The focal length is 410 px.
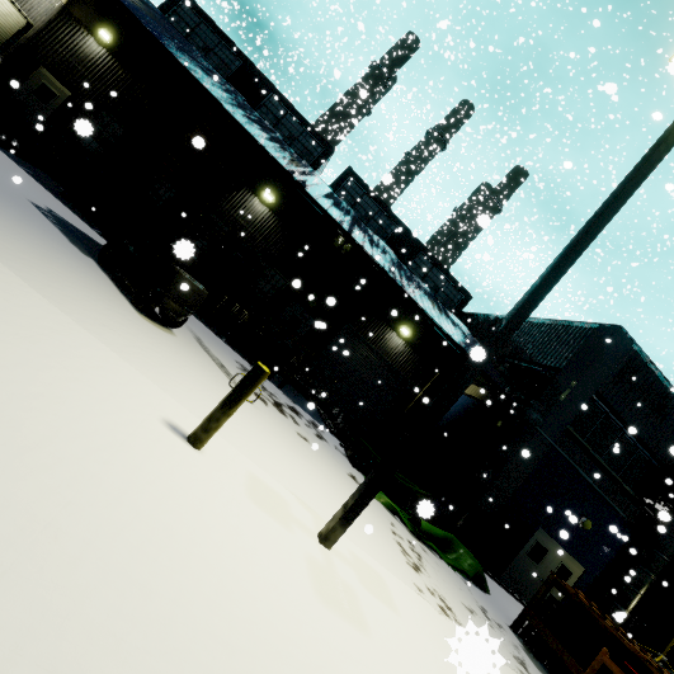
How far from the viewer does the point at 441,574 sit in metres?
9.41

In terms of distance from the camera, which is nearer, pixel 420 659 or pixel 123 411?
pixel 123 411

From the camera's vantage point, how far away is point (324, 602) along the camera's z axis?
13.0 feet

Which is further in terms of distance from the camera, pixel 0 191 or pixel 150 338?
pixel 0 191

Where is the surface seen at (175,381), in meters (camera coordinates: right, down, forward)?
(-2.55, 0.69, 6.57)

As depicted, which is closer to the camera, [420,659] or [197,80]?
[420,659]

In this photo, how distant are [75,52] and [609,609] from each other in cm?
3082

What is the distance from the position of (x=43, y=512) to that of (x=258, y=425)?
5.75 m

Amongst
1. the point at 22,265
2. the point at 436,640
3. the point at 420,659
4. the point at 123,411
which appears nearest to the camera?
the point at 123,411

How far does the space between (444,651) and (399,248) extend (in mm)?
20856

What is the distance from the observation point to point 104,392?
413cm

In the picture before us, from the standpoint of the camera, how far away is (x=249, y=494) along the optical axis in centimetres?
471

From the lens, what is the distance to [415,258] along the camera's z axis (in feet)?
79.4

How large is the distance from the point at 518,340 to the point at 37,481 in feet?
66.6

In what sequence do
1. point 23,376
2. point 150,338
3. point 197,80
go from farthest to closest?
point 197,80, point 150,338, point 23,376

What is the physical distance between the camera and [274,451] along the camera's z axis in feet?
24.6

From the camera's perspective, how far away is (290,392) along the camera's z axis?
15.4 m

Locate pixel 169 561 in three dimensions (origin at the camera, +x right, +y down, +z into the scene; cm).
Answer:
(-113, 151, 284)

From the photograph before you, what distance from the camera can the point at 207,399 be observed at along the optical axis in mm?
7053

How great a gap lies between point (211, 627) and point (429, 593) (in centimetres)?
610

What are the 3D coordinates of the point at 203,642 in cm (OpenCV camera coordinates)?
(-79, 181, 250)

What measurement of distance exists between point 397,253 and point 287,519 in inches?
811

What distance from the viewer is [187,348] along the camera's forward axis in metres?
8.99
